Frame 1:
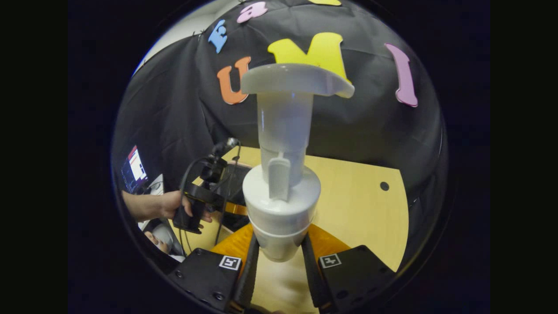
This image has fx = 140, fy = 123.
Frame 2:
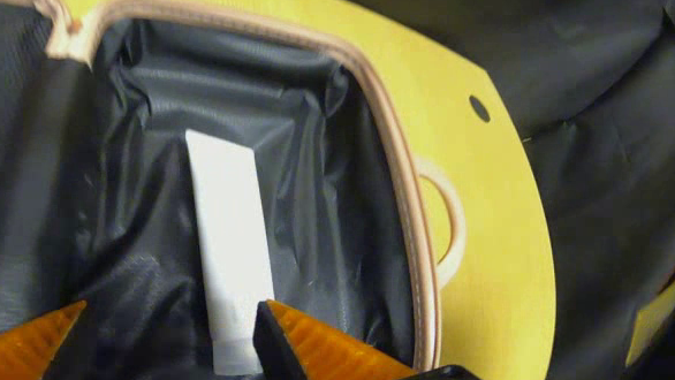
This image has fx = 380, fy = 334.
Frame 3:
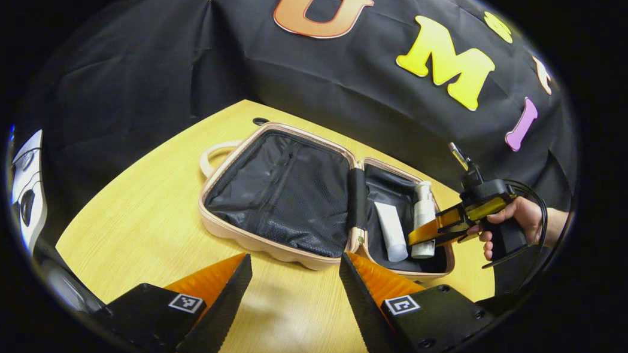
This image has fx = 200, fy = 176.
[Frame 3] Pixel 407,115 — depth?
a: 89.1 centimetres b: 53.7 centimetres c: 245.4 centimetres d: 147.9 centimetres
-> b
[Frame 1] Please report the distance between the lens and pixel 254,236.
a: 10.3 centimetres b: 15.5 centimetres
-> a
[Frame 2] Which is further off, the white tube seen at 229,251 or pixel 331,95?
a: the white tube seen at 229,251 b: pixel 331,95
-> b
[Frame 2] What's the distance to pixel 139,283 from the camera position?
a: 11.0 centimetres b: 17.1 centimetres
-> b
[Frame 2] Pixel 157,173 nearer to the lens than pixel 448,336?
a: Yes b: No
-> a
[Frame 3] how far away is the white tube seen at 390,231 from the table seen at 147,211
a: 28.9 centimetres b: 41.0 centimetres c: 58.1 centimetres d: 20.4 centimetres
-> b
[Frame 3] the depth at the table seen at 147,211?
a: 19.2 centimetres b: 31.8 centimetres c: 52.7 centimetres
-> a
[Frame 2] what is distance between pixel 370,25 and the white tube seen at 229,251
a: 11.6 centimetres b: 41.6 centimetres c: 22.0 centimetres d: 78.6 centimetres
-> b
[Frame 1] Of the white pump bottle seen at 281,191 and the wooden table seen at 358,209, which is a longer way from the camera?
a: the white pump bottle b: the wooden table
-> b
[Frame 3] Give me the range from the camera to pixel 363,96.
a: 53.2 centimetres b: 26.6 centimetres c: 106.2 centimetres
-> a
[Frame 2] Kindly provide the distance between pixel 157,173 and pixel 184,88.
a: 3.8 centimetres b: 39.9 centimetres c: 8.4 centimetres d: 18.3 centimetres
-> c
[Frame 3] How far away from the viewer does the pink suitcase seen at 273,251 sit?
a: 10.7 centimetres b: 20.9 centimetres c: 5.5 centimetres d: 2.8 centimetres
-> b
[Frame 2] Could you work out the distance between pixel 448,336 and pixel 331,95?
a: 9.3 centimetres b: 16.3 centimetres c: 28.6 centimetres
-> c
